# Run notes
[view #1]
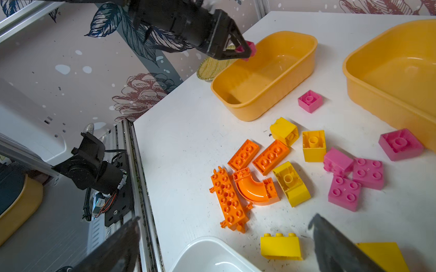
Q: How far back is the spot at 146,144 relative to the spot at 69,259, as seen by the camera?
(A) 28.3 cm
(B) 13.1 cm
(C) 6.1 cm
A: (B) 13.1 cm
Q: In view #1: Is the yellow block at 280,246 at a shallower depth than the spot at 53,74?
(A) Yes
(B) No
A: (A) Yes
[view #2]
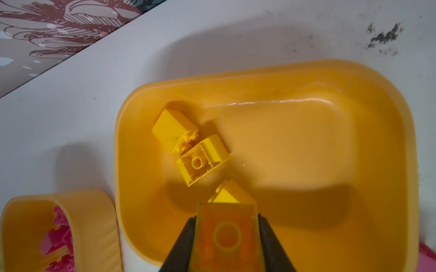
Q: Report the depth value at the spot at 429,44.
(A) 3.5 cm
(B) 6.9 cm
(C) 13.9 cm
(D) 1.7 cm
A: (C) 13.9 cm
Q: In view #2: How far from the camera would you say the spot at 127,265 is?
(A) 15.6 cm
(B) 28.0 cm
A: (B) 28.0 cm
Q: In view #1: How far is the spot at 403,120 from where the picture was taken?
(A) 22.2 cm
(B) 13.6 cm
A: (A) 22.2 cm
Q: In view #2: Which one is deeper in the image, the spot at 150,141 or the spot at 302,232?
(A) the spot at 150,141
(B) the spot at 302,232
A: (A) the spot at 150,141
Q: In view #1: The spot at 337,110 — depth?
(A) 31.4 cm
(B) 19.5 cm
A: (A) 31.4 cm
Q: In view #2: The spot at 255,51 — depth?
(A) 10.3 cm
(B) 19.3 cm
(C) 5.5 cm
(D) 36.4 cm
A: (B) 19.3 cm
